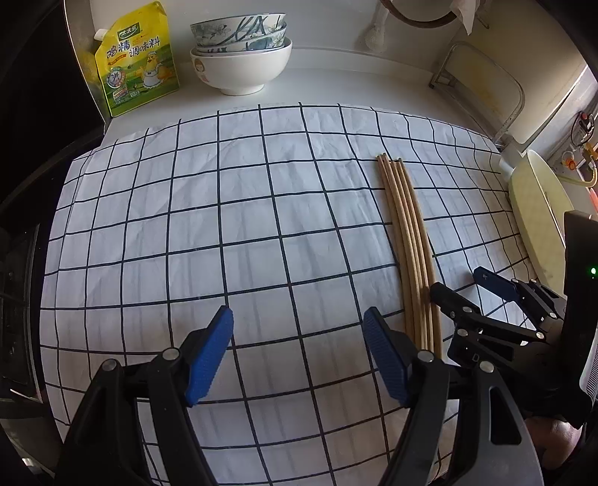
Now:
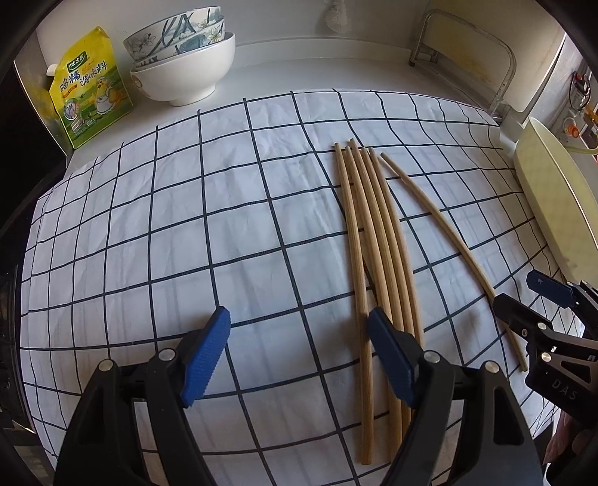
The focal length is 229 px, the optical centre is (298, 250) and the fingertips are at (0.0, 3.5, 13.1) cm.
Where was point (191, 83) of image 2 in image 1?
[249, 78]
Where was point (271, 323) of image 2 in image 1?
[329, 283]
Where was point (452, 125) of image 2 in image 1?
[460, 150]
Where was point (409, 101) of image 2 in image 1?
[429, 126]
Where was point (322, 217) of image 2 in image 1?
[364, 210]
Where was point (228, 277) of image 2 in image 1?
[295, 246]
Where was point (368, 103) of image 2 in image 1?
[398, 124]
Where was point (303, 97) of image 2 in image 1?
[348, 111]
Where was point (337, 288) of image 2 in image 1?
[376, 263]
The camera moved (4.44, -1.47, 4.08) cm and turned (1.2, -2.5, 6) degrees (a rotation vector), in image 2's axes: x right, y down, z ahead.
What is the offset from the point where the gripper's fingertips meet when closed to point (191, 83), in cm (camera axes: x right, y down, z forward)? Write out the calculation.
Same point in image 1: (249, 78)
Lens distortion: too large to triangulate
Estimated depth ≈ 16.8 cm
Right of the camera ≈ -10.8 cm
Down from the camera ≈ -17.0 cm
Offset = (right, down, depth) - fingertips = (-10.8, -17.0, 16.8) - (0.0, 3.5, 13.1) = (-10.8, -20.5, 3.7) cm
Would the fingertips close on that exact spot? no
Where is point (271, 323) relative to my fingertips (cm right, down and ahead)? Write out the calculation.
Same point in image 1: (329, 283)
Lens distortion: small
Without the rotation = (329, 283) rotated by (-1.2, 2.5, -6) degrees = (343, 284)
Parallax in x = 343 - 271 = 72 px
Pixels from centre = 343 - 298 = 45 px
Depth = (focal length × move right - pixels from centre × move ahead) / parallax = (229 × 4.44 - 45 × 4.08) / 72 = (1016.76 - 183.6) / 72 = 833.16 / 72 = 11.6 cm
Right of the camera = (x - centre x) × depth / focal length = (271 - 298) × 11.6 / 229 = -1.4 cm
Down from the camera = (y - centre y) × depth / focal length = (323 - 250) × 11.6 / 229 = 3.7 cm
Offset = (right, down, depth) - fingertips = (-1.4, 3.7, 11.6) - (0.0, 3.5, 13.1) = (-1.4, 0.2, -1.5) cm
Would the fingertips close on that exact spot? yes
